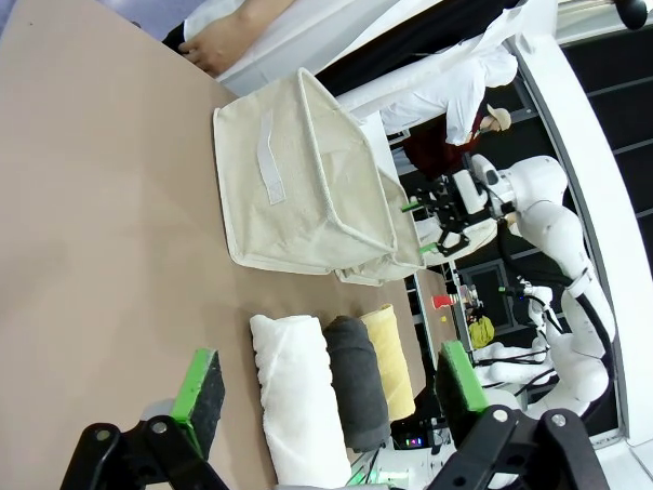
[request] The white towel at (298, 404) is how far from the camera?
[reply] about 38.6 cm
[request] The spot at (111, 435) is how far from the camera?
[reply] about 8.3 cm
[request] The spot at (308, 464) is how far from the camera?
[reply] about 36.6 cm
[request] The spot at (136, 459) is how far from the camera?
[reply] about 8.3 cm
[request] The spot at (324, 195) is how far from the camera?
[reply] about 40.7 cm
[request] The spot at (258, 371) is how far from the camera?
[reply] about 41.3 cm
